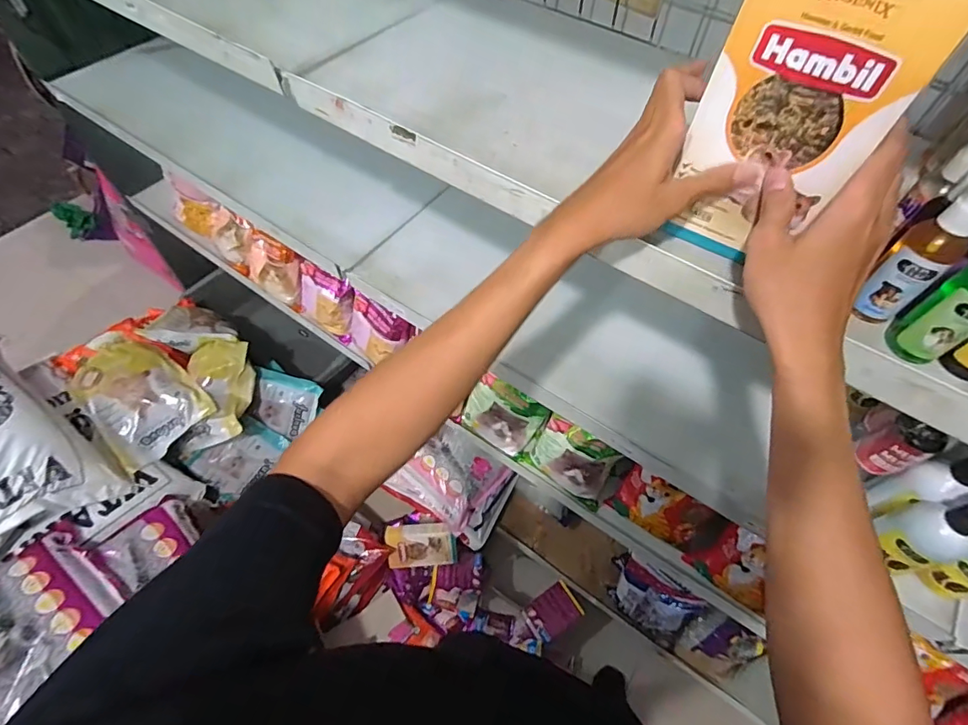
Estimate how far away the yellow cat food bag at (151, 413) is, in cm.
110.0
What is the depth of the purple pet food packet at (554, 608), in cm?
128.2
